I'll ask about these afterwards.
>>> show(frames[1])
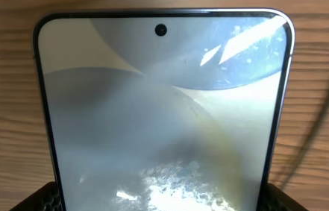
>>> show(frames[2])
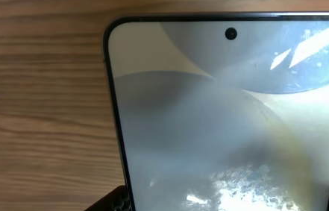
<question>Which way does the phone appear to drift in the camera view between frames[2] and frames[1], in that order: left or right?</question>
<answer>left</answer>
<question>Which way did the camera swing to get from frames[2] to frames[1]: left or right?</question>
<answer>right</answer>
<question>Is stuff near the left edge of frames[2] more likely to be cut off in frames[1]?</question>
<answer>yes</answer>
